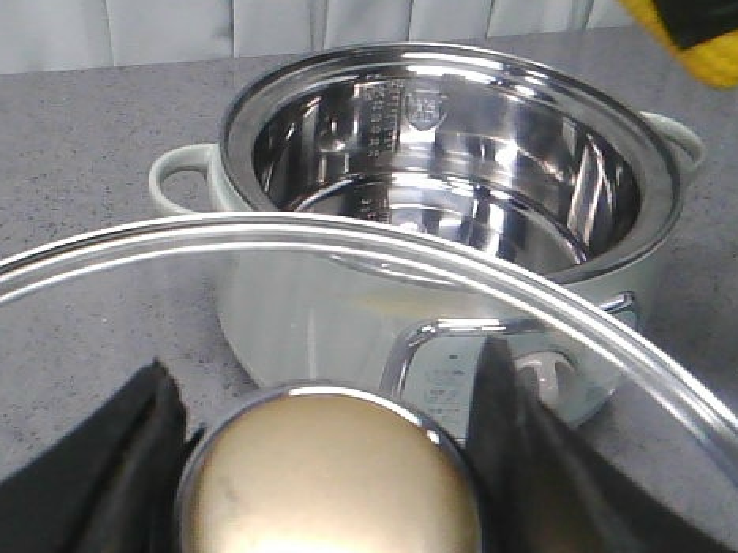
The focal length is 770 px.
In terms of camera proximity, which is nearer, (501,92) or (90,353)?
(90,353)

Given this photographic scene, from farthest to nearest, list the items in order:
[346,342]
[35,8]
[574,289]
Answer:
1. [35,8]
2. [574,289]
3. [346,342]

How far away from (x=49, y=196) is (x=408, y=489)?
52.8 centimetres

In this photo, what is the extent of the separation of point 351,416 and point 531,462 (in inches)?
0.94

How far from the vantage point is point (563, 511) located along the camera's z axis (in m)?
0.09

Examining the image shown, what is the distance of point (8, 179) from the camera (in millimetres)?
572

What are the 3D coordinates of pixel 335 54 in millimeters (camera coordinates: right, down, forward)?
(-20, -136, 469)

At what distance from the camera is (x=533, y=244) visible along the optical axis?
0.47m

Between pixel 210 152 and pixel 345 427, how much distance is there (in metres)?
0.32

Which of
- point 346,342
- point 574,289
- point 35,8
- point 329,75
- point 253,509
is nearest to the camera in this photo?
point 253,509

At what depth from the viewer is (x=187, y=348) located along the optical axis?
1.477ft

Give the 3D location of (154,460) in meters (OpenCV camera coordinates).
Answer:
(-0.028, 0.024, 0.100)

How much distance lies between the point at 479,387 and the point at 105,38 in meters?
0.68

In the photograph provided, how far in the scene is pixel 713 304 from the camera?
52.5cm

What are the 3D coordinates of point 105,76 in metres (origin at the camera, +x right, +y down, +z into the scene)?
(-0.245, -0.186, 0.709)

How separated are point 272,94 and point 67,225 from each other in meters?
0.20

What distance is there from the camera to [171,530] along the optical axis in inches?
3.70

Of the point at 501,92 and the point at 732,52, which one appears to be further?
the point at 501,92

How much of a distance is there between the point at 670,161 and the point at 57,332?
35.0 cm

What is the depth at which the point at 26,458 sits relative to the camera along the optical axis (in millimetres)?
385

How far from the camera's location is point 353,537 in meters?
0.09

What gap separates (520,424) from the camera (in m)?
0.10

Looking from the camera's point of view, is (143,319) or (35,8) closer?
(143,319)
